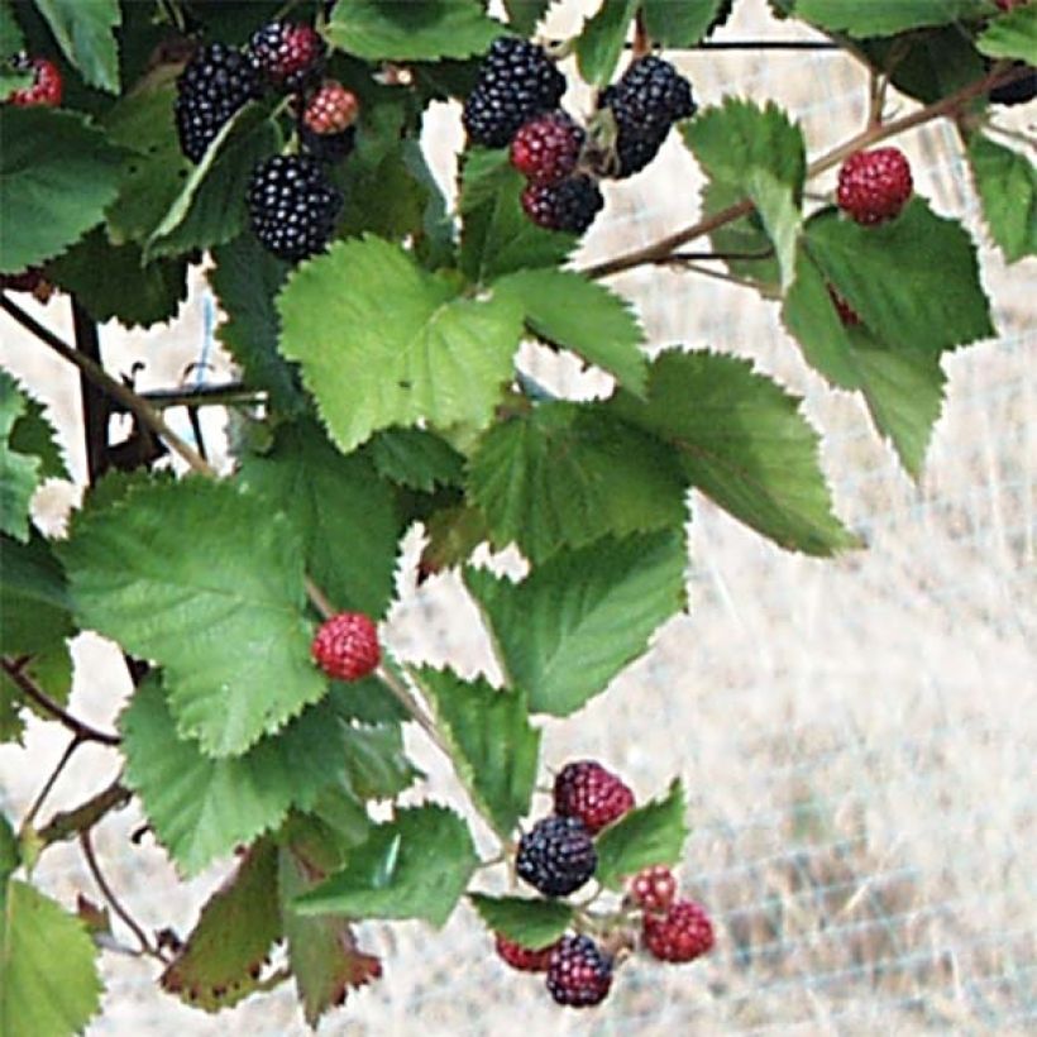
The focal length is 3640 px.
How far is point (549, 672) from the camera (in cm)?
92.7
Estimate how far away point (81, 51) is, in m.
0.89
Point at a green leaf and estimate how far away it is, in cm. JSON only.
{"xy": [201, 603], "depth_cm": 93.2}
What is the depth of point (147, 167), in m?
0.95
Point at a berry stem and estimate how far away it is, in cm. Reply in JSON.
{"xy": [812, 171], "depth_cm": 93.2}
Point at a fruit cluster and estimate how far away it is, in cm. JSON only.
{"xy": [573, 869], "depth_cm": 84.7}
